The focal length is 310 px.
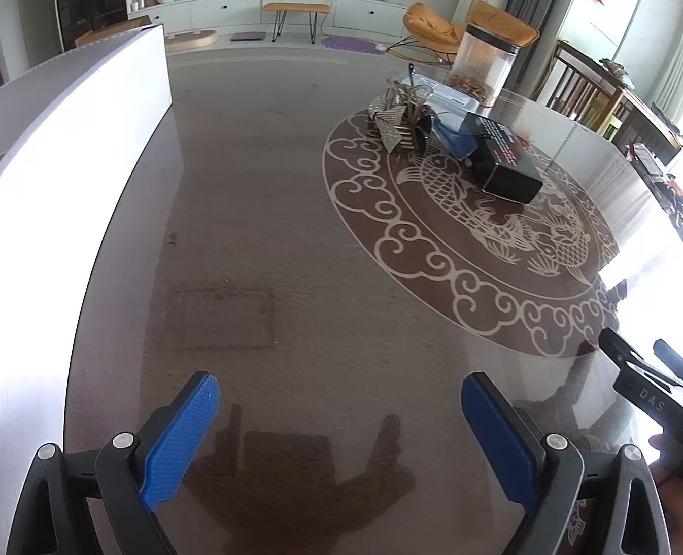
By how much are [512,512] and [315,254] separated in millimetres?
193

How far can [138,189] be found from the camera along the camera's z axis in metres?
0.20

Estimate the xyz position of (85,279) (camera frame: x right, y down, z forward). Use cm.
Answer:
(-15.9, -0.1, 14.6)

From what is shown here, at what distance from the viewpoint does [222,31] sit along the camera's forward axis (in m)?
1.83

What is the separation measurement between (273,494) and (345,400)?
0.191 ft

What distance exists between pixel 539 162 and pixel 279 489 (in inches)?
16.79

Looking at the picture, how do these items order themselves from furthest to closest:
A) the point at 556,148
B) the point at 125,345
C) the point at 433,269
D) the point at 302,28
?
the point at 302,28 > the point at 556,148 > the point at 433,269 > the point at 125,345

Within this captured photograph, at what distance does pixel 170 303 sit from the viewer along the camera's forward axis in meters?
0.15

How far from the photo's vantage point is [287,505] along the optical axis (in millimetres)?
112

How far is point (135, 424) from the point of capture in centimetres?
11.7

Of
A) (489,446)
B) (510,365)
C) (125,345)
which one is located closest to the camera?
(489,446)

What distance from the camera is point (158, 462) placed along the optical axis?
0.06m

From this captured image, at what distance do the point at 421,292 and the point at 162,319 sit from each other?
149mm

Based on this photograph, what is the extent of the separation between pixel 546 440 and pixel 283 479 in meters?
0.11

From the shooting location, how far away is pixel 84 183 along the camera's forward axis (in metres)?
0.14

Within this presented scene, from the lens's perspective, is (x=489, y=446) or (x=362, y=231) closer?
(x=489, y=446)

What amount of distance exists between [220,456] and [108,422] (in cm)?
6.4

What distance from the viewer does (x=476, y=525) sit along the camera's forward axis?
11.2 cm

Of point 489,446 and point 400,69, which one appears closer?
point 489,446

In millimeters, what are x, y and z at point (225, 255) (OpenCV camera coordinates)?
(-69, -13, 176)

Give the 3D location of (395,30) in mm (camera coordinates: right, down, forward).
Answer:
(459, -2075, 1984)

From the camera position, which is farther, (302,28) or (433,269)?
(302,28)

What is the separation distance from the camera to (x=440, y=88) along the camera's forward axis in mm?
304
